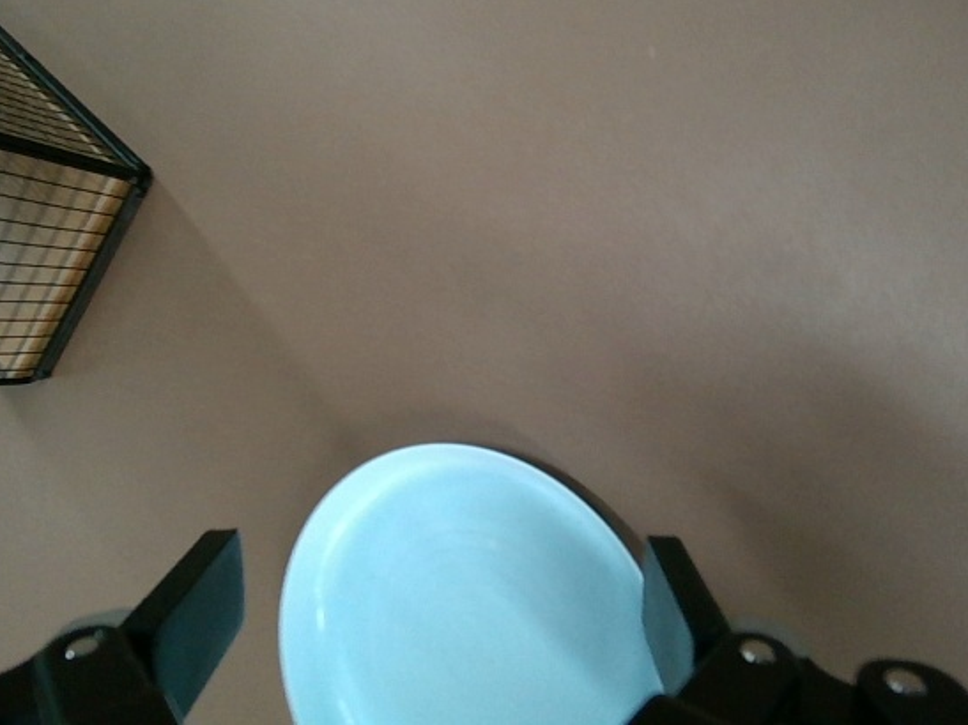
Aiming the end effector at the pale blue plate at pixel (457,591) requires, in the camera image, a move down.
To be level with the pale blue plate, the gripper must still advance 127mm.
